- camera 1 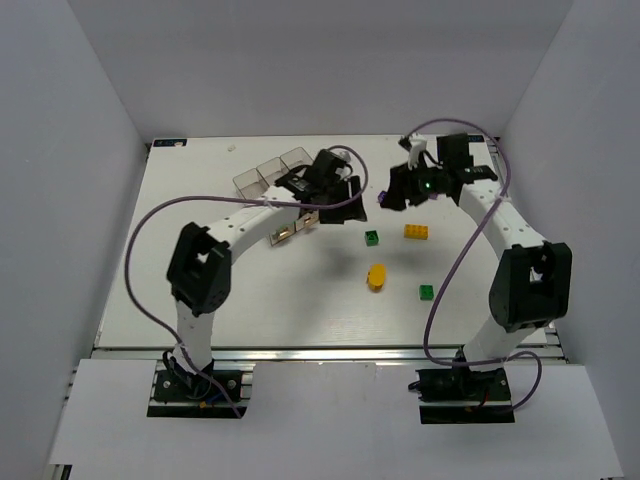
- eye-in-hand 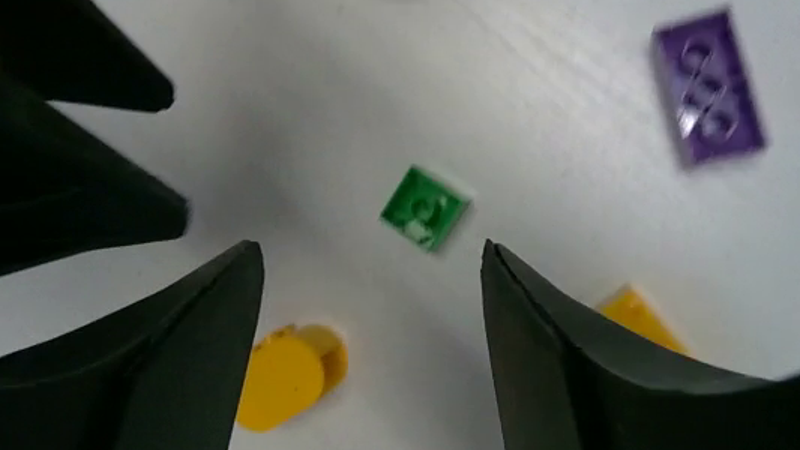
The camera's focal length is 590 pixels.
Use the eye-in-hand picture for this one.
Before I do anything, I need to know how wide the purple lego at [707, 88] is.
Approx. 39mm.
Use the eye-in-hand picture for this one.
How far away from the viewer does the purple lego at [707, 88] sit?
Approx. 252mm.
